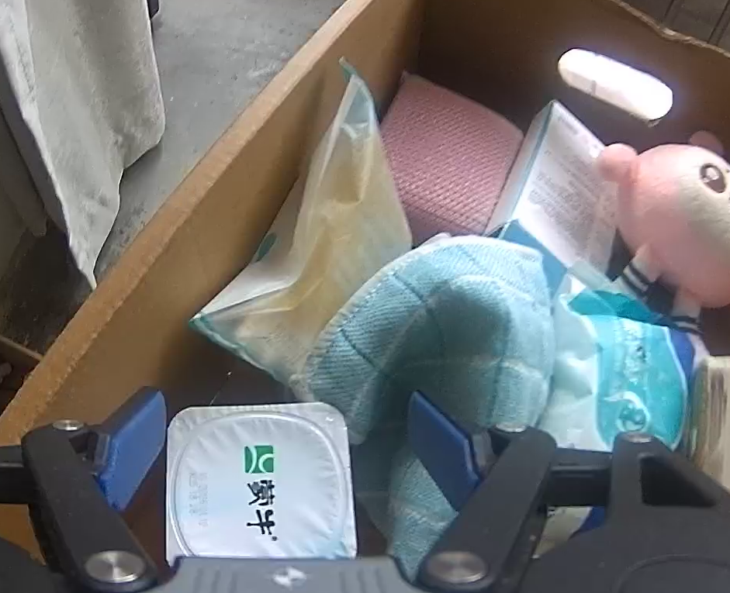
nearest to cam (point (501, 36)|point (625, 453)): point (625, 453)
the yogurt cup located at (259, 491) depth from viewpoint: 184 millimeters
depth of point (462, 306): 199 millimeters
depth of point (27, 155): 481 millimeters
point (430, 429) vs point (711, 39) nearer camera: point (430, 429)
